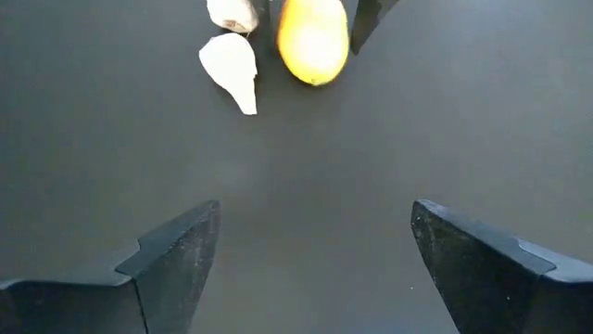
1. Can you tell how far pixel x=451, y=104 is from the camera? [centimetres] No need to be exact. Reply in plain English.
Pixel x=451, y=104 lies at roughly 29 cm from the camera.
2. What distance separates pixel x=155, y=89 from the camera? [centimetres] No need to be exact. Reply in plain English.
Pixel x=155, y=89 appears at a camera distance of 27 cm.
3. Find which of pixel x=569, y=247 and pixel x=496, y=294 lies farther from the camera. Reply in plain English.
From the camera's viewpoint, the farther of pixel x=569, y=247 and pixel x=496, y=294 is pixel x=569, y=247.
